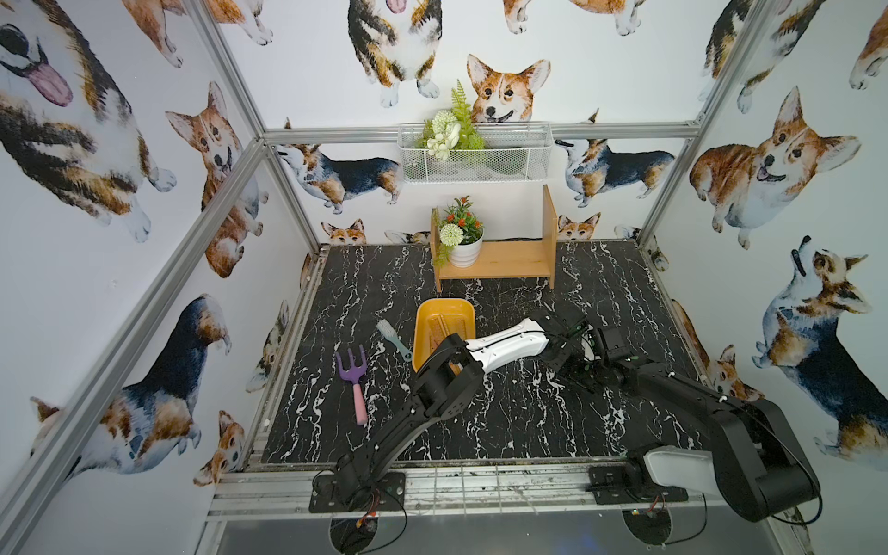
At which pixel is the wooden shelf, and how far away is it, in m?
(453, 259), 1.032 m
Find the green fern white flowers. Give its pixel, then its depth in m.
(447, 131), 0.807 m
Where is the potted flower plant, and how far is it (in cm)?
(461, 231), 96.0 cm
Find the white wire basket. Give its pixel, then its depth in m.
(511, 152), 0.862 m
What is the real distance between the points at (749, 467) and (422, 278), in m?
0.90
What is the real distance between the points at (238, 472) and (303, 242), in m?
0.70
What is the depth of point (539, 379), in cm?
92.0
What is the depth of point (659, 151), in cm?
102.7
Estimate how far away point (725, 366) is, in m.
0.91
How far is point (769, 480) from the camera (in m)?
0.43
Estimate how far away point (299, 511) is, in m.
0.73
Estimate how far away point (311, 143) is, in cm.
97.7
